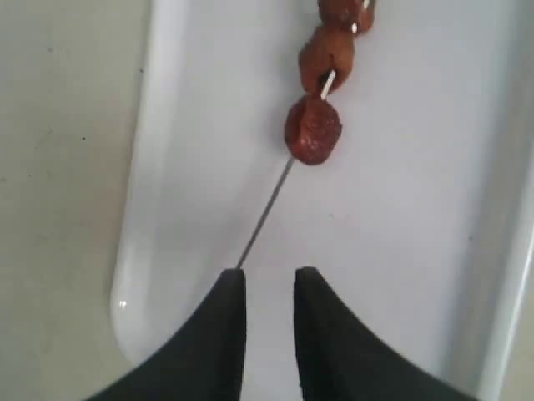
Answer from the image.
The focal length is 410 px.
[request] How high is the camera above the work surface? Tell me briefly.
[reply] The camera is at 164mm.
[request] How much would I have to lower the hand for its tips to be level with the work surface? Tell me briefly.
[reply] The drop is 61mm.
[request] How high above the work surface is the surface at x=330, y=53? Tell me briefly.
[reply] It's 17mm up.
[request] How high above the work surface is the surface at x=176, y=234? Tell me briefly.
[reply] It's 0mm up.
